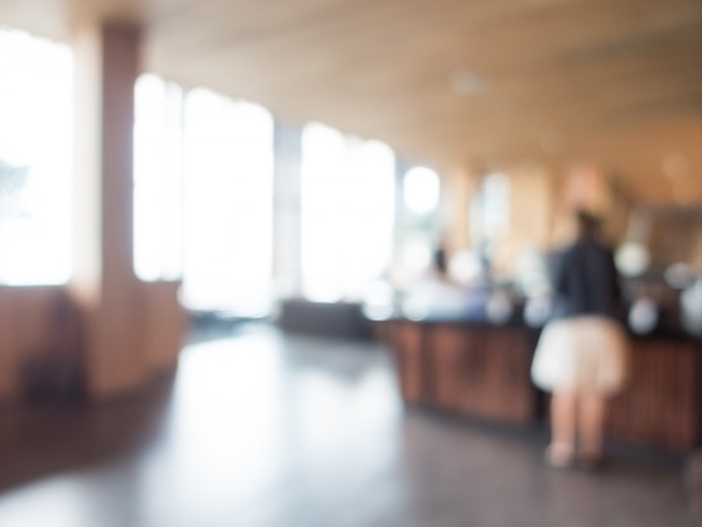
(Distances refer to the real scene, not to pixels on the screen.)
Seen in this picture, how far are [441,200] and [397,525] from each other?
12.2 metres

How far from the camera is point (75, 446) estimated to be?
384cm

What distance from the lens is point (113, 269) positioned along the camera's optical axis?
511cm

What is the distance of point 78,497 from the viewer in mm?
3002

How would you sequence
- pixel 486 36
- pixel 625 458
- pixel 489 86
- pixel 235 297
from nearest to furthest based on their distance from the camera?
pixel 625 458
pixel 486 36
pixel 489 86
pixel 235 297

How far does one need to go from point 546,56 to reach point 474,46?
880 millimetres

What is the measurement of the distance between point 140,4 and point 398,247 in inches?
389

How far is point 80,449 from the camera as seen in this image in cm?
378

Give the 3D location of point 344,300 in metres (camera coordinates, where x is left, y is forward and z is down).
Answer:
(0.12, 9.05, 0.60)

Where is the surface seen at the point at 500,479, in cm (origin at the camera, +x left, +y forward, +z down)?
(-90, 337, 130)

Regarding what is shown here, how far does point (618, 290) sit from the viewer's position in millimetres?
3552

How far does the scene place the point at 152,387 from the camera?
18.3 ft

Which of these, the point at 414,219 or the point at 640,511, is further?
the point at 414,219

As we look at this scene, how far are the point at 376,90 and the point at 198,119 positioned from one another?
3.73 meters

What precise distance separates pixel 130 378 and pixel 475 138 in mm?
7456

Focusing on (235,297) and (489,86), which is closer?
(489,86)

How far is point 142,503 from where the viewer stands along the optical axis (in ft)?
9.64

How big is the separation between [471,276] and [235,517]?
15.1ft

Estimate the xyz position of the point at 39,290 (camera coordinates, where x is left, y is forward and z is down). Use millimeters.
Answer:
(2850, 5019, 243)

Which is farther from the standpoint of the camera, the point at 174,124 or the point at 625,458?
the point at 174,124

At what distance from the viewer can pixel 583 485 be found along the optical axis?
3.31m

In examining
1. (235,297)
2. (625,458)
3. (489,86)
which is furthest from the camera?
(235,297)

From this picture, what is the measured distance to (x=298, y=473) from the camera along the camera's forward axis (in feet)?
11.1
